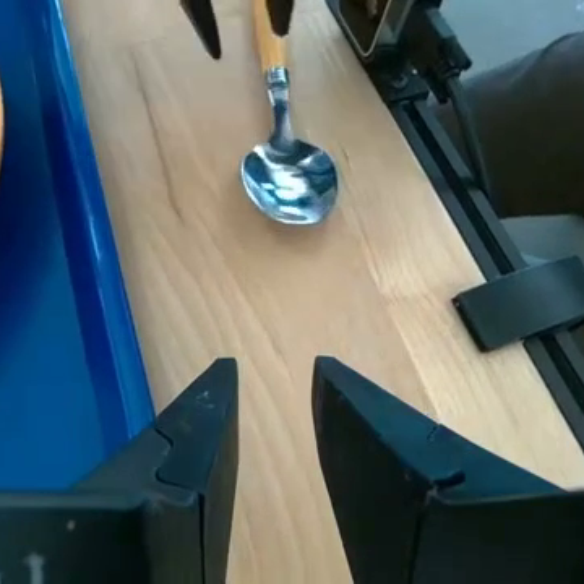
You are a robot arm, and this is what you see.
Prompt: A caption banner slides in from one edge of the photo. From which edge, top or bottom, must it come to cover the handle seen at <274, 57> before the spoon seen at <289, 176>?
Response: Top

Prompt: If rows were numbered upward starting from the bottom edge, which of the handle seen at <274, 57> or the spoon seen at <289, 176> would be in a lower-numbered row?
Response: The spoon

